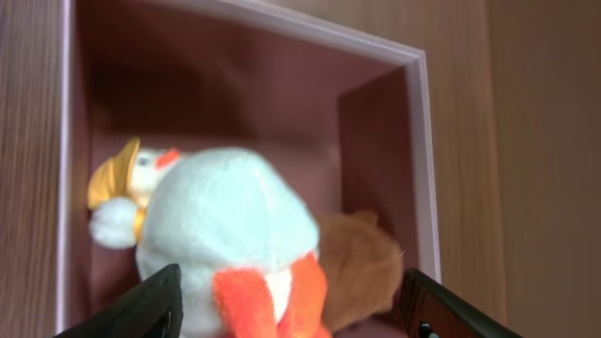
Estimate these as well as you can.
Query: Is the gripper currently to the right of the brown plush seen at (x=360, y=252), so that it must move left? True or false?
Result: false
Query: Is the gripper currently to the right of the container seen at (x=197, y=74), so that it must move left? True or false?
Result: true
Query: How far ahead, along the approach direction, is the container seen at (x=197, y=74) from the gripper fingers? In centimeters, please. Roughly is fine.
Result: roughly 14 cm
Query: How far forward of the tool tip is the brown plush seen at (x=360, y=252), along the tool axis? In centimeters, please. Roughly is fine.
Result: roughly 6 cm
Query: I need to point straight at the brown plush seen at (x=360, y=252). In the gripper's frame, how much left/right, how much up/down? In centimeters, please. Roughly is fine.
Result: 3 cm to the right and 4 cm down
